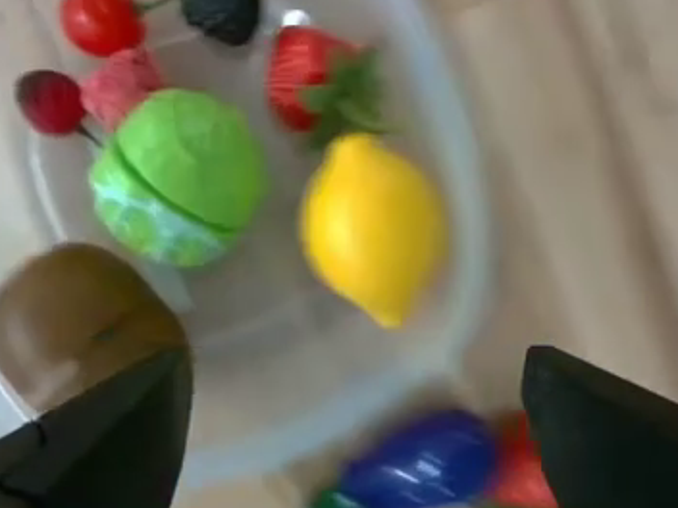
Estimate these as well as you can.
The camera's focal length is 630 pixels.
Which side of the brown kiwi near x=79, y=320 are the jaws on in the picture, left or right?

right

So, the lemon near x=372, y=224 or the strawberry near x=314, y=76, which would you say is closer to the gripper's fingertips?

the lemon

In the displayed image, does the strawberry near x=314, y=76 lie down or up relative to the brown kiwi near x=79, y=320?

up

Is a 30 mm forward movement of the gripper going to undershoot the brown kiwi near x=79, y=320 with the fingertips? (yes/no)

yes

